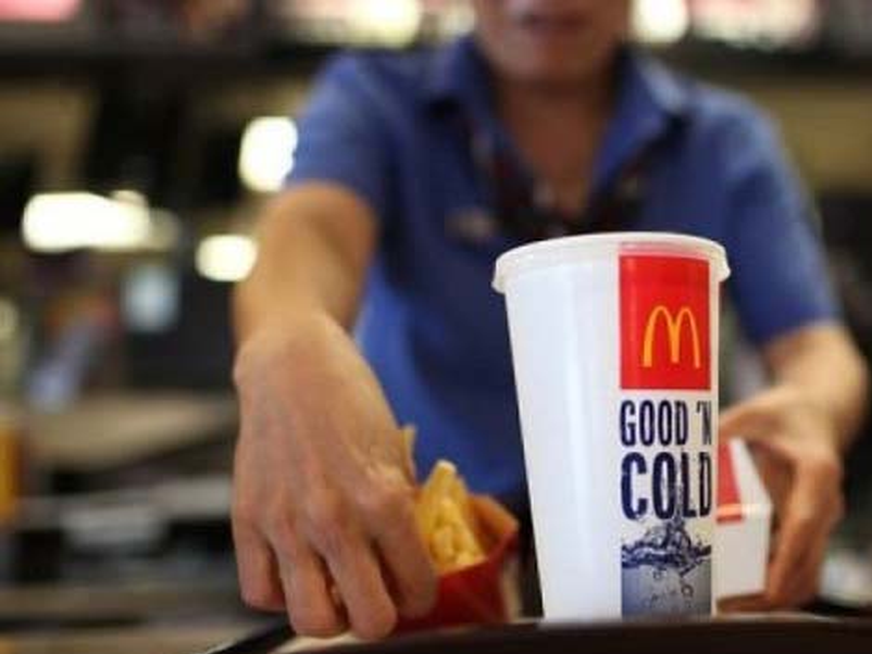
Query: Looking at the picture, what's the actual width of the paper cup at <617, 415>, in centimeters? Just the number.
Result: 7.9
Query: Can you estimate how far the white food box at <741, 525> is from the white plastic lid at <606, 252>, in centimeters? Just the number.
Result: 21.1
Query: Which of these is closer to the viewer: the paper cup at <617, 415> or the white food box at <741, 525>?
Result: paper cup
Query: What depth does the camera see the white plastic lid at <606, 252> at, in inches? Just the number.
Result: 31.7
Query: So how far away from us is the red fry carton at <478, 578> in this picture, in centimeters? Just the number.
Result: 89.6
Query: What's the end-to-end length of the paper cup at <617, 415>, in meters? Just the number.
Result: 0.157
